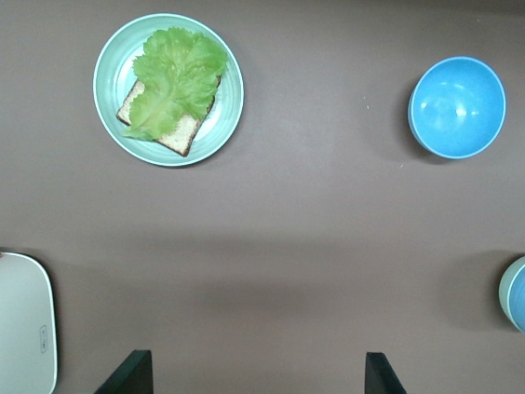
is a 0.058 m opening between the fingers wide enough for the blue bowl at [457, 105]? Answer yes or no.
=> no
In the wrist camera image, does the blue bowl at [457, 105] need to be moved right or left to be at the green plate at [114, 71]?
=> left
